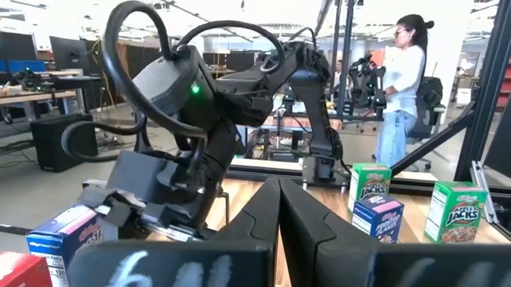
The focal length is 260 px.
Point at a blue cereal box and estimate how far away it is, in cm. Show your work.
Position in the image: (378, 210)
Endpoints: (353, 212), (400, 221)
Span in the image = √((400 - 353)² + (221 - 212)²) = 48 px
Actual span ≈ 8.0 cm
Distance from the camera = focal length × actual span / span in the image = 260 × 8.0 / 48 = 43.3 cm
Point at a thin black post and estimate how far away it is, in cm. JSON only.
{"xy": [499, 45], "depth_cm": 58.2}
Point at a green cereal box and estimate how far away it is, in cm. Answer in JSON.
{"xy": [458, 198], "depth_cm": 47.8}
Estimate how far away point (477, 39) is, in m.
4.076
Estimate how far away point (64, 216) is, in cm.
28.5
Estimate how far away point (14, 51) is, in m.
3.527
